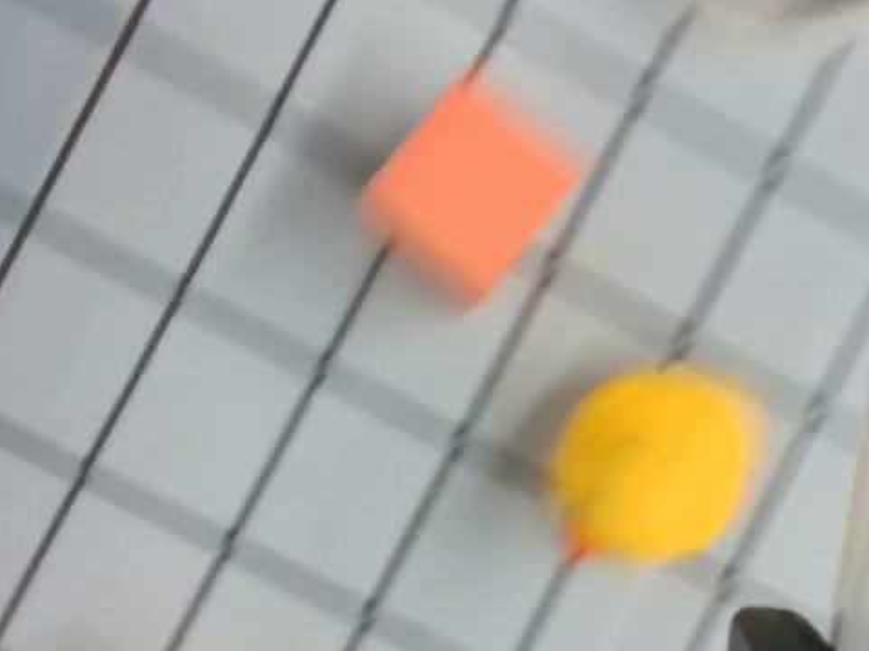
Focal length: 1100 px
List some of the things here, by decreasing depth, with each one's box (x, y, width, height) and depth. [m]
- yellow rubber duck: [551, 367, 209, 197]; 0.263 m
- orange cube: [360, 82, 216, 222]; 0.257 m

